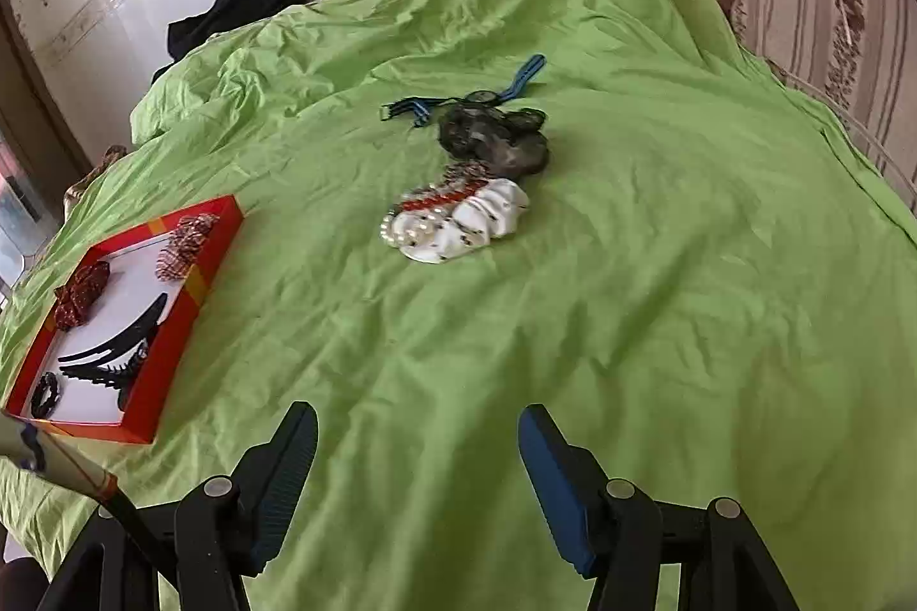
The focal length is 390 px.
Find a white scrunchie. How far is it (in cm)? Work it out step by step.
Pixel: (489, 213)
Edge pixels: (415, 239), (528, 199)
Span in pixels = √((528 − 415)² + (239 − 199)²) = 120 px
Physical span ≈ 8.5 cm
Depth = focal length × physical span ÷ span in pixels = 390 × 8.5 ÷ 120 = 27.6 cm
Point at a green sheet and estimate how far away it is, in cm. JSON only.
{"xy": [705, 291], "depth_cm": 19.1}
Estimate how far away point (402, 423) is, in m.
0.189
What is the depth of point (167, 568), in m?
0.056
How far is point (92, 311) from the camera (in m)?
0.332
